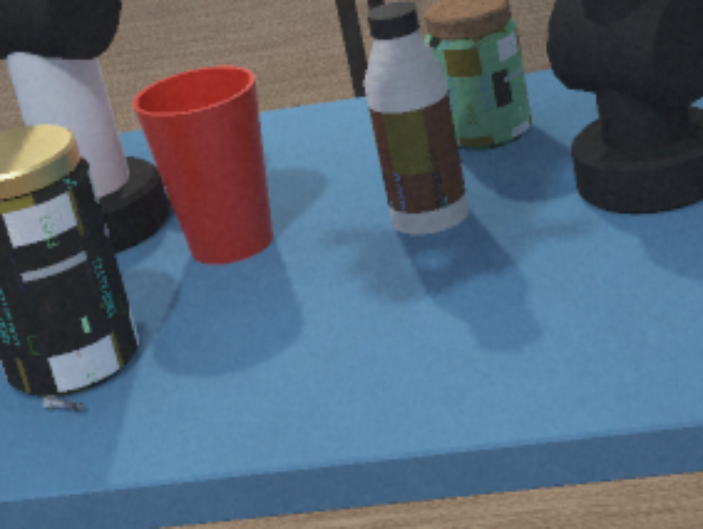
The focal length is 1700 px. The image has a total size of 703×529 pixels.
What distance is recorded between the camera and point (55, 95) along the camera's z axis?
1.09m

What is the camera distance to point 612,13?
99.1 cm

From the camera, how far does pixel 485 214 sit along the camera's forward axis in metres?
1.07

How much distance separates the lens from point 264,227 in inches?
42.76

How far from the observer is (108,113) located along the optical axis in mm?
1123

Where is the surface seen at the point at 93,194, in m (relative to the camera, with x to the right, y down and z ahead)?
(-0.144, -0.039, 0.945)

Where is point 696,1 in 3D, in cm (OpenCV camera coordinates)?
(20.2, -15.4, 99.5)

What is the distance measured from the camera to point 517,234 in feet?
3.41

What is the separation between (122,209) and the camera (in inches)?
44.02

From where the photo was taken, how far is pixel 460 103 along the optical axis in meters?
1.15

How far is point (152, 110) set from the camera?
42.56 inches

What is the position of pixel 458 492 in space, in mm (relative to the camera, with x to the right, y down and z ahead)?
(54, 115, 853)
